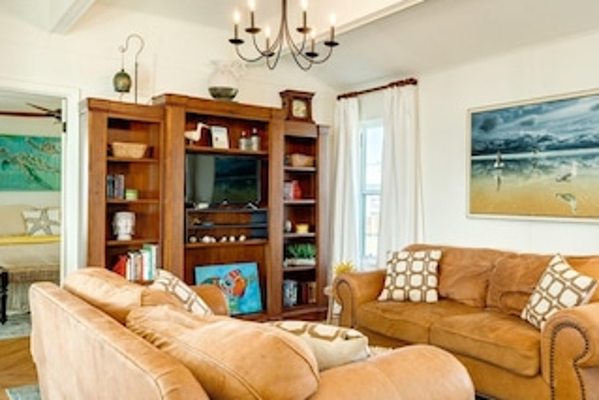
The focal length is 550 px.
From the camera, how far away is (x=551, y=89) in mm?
3790

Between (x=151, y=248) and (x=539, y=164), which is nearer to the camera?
(x=539, y=164)

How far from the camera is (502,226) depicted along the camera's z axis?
4.13 meters

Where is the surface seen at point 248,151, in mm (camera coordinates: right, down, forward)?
(-415, -432, 4994)

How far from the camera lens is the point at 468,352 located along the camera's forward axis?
10.3 ft

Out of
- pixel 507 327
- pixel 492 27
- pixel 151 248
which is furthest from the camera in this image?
pixel 151 248

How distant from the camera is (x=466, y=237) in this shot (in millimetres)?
4431

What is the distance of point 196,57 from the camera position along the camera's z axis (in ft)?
16.5

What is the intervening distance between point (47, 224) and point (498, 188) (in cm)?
567

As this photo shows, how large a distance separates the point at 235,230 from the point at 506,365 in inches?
111

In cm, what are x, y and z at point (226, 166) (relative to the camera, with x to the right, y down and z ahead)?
(-60, -30, 495)

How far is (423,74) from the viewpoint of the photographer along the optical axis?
15.8 feet

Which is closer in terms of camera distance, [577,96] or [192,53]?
[577,96]

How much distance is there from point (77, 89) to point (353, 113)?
8.04 ft

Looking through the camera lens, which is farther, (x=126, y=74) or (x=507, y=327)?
(x=126, y=74)

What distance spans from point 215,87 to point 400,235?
6.77ft

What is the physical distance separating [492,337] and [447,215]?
174cm

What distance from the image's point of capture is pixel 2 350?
4696 mm

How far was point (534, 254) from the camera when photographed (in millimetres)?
3677

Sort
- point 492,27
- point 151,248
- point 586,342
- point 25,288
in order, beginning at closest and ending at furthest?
point 586,342 < point 492,27 < point 151,248 < point 25,288

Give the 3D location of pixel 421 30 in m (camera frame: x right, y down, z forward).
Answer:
(0.96, -1.31, 4.20)

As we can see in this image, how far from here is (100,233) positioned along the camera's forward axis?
4336 mm

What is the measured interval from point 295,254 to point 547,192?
2.48 metres
